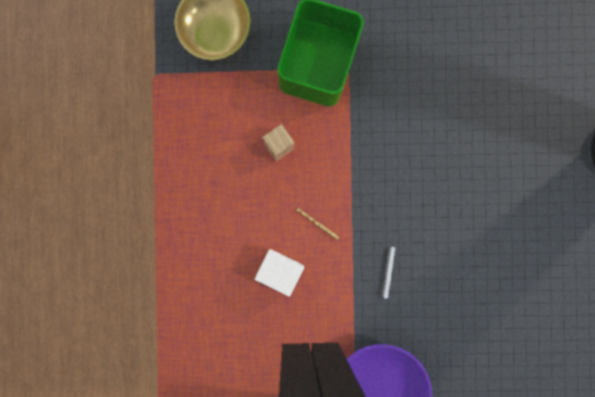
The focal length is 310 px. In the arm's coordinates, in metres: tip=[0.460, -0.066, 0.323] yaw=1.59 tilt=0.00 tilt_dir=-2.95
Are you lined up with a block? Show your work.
Block: at (279, 272)
Where the gripper would land: (295, 282)
Error right in the image ≈ -0.020 m
Error up in the image ≈ 0.016 m
Image right, in the arm's axes = (cos(yaw), sin(yaw)) = (cos(1.59), sin(1.59)) = (-0.019, 1.000)
Image up, in the arm's axes = (-sin(yaw), cos(yaw)) = (-1.000, -0.019)
Move = error right × image right + error up × image up = -0.020 × (-0.019, 1.000) + 0.016 × (-1.000, -0.019) = (-0.016, -0.020) m
New position = tip + move = (0.460, -0.066) + (-0.016, -0.020) = (0.444, -0.086) m
Distance to move = √((-0.016)² + (-0.020)²) = 0.026 m
Lined up (within 0.02 m)? 0.026 ≥ 0.02, so no
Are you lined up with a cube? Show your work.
Cube: at (279, 143)
Where the gripper would land: (295, 282)
Error right in the image ≈ -0.014 m
Error up in the image ≈ 0.172 m
Image right, in the arm's axes = (cos(yaw), sin(yaw)) = (cos(1.59), sin(1.59)) = (-0.019, 1.000)
Image up, in the arm's axes = (-sin(yaw), cos(yaw)) = (-1.000, -0.019)
Move = error right × image right + error up × image up = -0.014 × (-0.019, 1.000) + 0.172 × (-1.000, -0.019) = (-0.172, -0.017) m
New position = tip + move = (0.460, -0.066) + (-0.172, -0.017) = (0.288, -0.083) m
Distance to move = √((-0.172)² + (-0.017)²) = 0.173 m
Lined up (within 0.02 m)? 0.173 ≥ 0.02, so no
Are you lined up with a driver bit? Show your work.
Driver bit: at (388, 272)
Where the gripper would land: (295, 282)
Error right in the image ≈ 0.118 m
Error up in the image ≈ 0.009 m
Image right, in the arm's axes = (cos(yaw), sin(yaw)) = (cos(1.59), sin(1.59)) = (-0.019, 1.000)
Image up, in the arm's axes = (-sin(yaw), cos(yaw)) = (-1.000, -0.019)
Move = error right × image right + error up × image up = 0.118 × (-0.019, 1.000) + 0.009 × (-1.000, -0.019) = (-0.011, 0.118) m
New position = tip + move = (0.460, -0.066) + (-0.011, 0.118) = (0.449, 0.052) m
Distance to move = √((-0.011)² + 0.118²) = 0.119 m
Lined up (within 0.02 m)? 0.119 ≥ 0.02, so no
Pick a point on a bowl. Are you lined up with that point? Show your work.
Bowl: at (393, 388)
Where the gripper would land: (295, 282)
Error right in the image ≈ 0.119 m
Error up in the image ≈ -0.138 m
Image right, in the arm's axes = (cos(yaw), sin(yaw)) = (cos(1.59), sin(1.59)) = (-0.019, 1.000)
Image up, in the arm's axes = (-sin(yaw), cos(yaw)) = (-1.000, -0.019)
Move = error right × image right + error up × image up = 0.119 × (-0.019, 1.000) + (-0.138) × (-1.000, -0.019) = (0.136, 0.122) m
New position = tip + move = (0.460, -0.066) + (0.136, 0.122) = (0.596, 0.056) m
Distance to move = √(0.136² + 0.122²) = 0.183 m
Lined up (within 0.02 m)? 0.183 ≥ 0.02, so no
